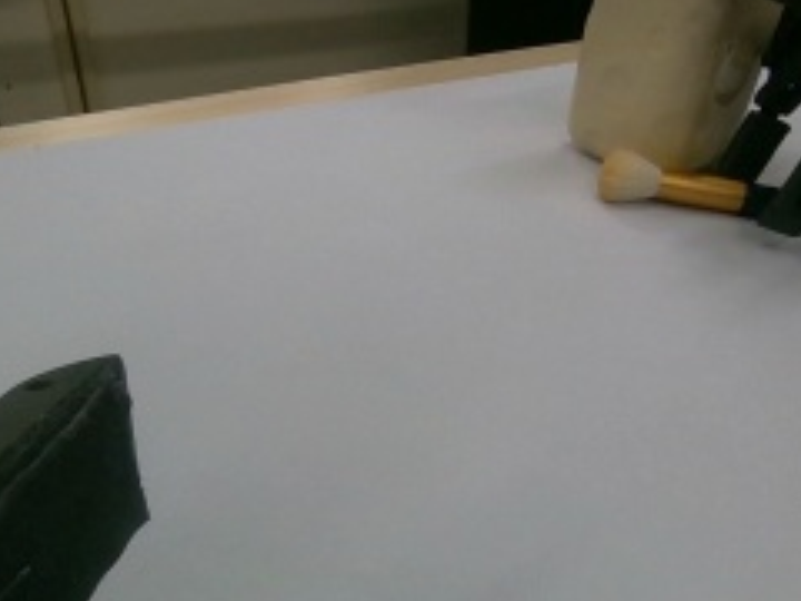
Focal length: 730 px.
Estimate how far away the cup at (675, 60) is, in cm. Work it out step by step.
True size ≈ 9.8 cm
Edge pixels: (581, 40), (757, 79)
Size in pixels = sqrt((757 - 581)^2 + (79 - 40)^2) = 180 px
Distance = focal length * true size / size in pixels = 730 * 9.8 / 180 = 39.7 cm
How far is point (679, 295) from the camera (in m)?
0.324
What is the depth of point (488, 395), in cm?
26.2
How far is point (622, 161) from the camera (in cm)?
38.7
